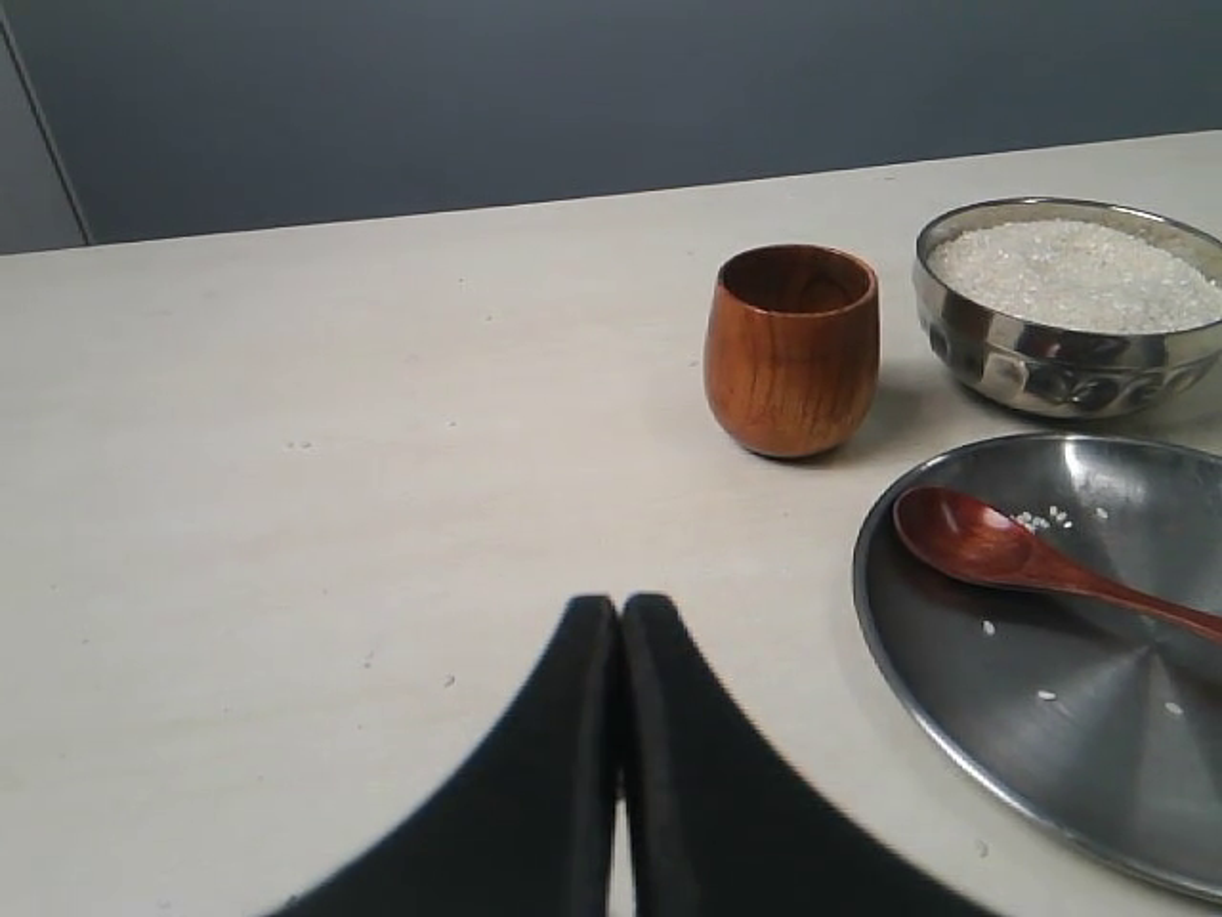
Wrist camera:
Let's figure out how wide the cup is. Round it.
Approx. 0.07 meters.
